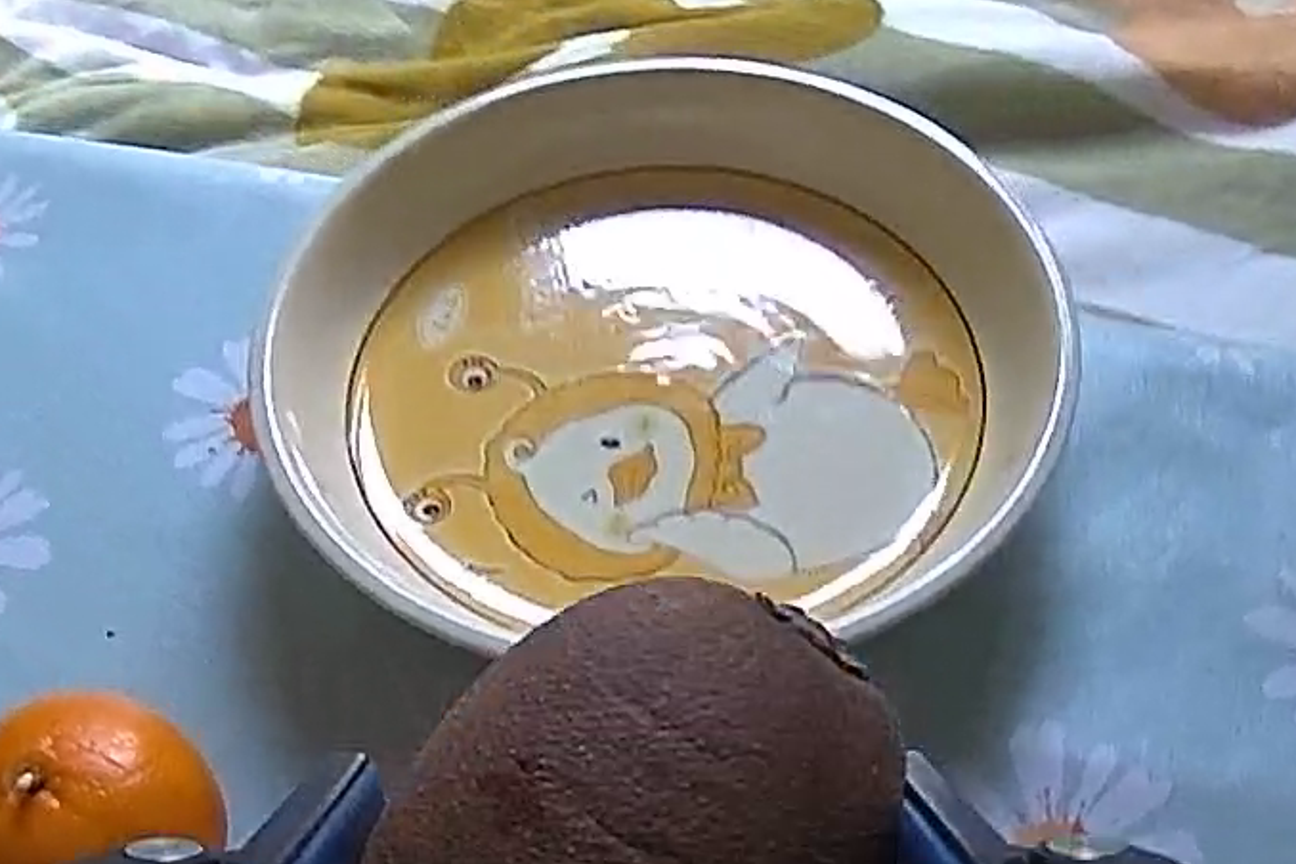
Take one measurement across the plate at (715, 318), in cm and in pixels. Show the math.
Actual span ≈ 19.7 cm
Opposite edges: (253, 365), (1073, 339)
Span in pixels = sqrt((1073 - 253)^2 + (365 - 339)^2) = 820 px
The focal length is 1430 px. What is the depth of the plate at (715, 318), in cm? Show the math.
Depth = focal length * actual span / span in pixels = 1430 * 19.7 / 820 = 34.4 cm
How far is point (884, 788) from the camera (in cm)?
12.1
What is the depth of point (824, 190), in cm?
39.8
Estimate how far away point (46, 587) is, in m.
0.343
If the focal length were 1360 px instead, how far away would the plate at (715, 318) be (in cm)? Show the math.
Depth = focal length * actual span / span in pixels = 1360 * 19.7 / 820 = 32.7 cm
